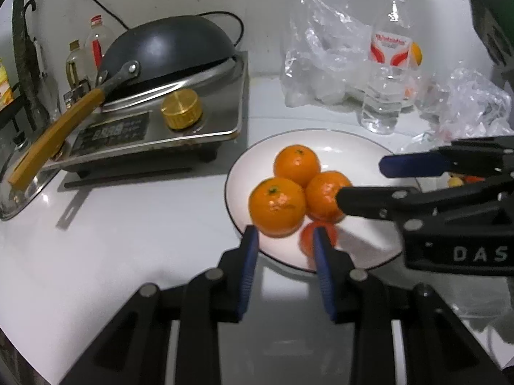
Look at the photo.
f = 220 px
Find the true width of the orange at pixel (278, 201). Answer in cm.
4.2 centimeters.

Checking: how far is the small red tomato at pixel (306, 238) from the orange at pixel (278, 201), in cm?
3.3 centimeters.

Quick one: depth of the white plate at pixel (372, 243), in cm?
16.1 centimeters.

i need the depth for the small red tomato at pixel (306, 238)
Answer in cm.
14.8 centimeters.

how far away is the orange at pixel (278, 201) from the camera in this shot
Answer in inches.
6.0 inches.

